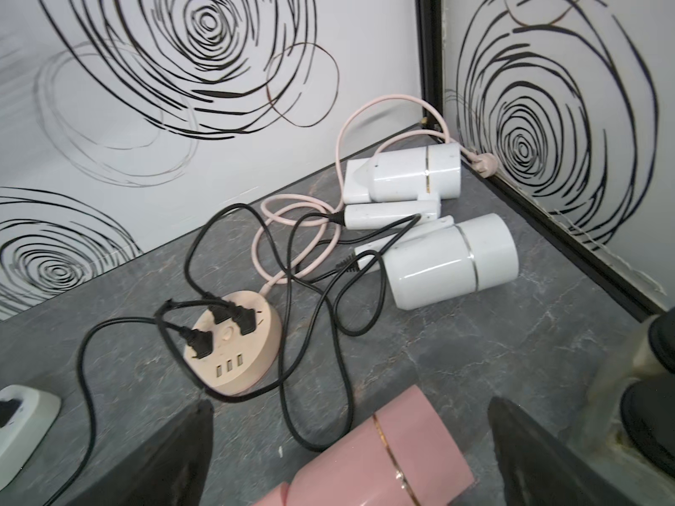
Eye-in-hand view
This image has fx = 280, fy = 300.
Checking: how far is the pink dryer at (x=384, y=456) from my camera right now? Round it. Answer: The camera is 18 cm from the pink dryer at (x=384, y=456).
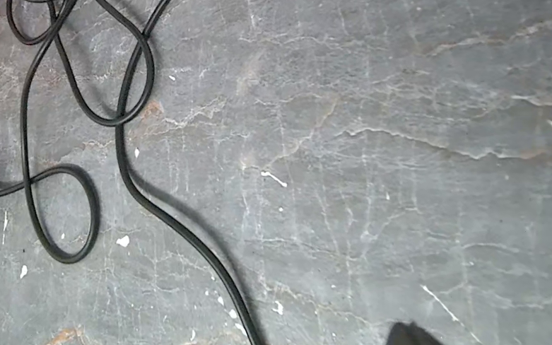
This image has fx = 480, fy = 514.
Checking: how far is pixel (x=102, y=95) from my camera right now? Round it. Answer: The camera is 32 cm from pixel (x=102, y=95).
